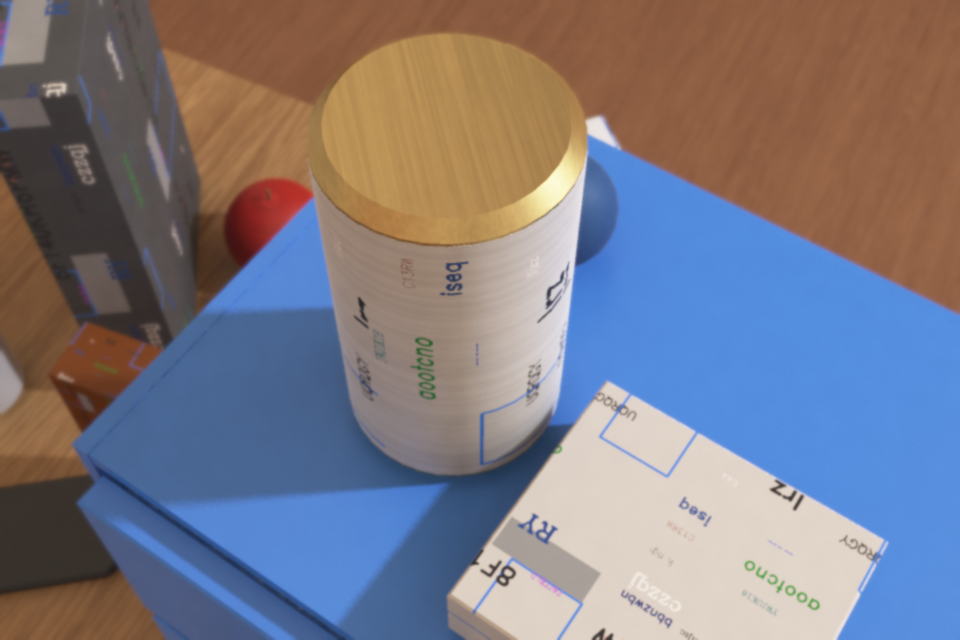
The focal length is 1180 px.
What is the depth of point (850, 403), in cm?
37.2
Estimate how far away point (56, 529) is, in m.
0.781
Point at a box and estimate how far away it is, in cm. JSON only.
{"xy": [660, 544], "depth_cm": 31.8}
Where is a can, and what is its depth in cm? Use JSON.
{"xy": [450, 243], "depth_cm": 25.8}
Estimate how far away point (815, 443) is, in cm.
36.4
